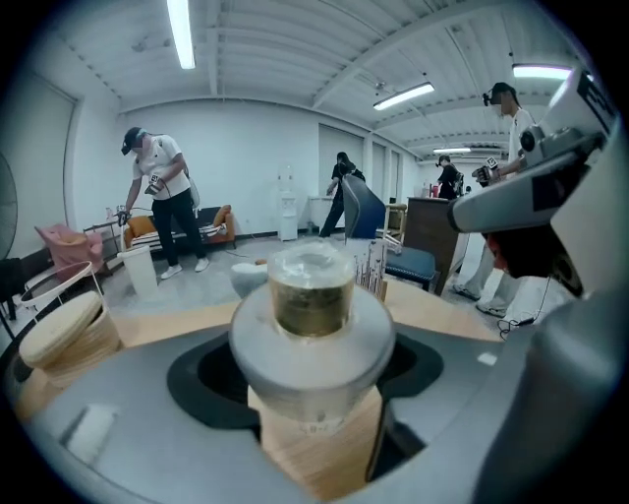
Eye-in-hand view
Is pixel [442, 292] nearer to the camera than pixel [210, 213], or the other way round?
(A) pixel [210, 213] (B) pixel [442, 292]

B

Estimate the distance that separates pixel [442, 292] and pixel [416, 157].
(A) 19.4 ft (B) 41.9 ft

A

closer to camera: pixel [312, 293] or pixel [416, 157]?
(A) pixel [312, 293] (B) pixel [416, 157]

A

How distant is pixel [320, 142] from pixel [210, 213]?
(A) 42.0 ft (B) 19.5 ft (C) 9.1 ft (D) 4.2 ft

C

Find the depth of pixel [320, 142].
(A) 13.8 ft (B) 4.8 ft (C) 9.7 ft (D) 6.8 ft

C

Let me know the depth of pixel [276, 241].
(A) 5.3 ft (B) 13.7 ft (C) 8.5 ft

C

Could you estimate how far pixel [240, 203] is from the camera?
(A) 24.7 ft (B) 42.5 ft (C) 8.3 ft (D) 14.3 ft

C

